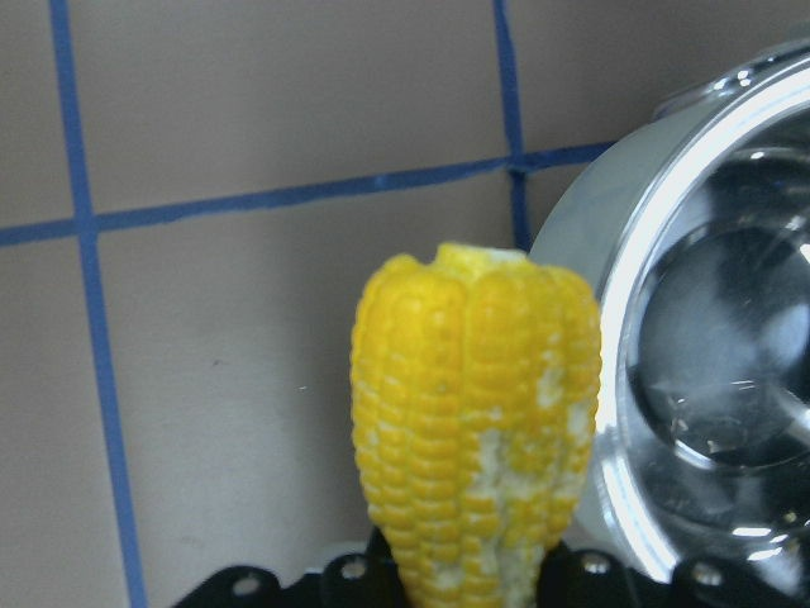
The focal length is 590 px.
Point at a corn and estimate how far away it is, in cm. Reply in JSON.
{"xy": [476, 361], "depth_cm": 9.9}
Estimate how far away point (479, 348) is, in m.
0.10
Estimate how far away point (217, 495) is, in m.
0.30
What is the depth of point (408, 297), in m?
0.10
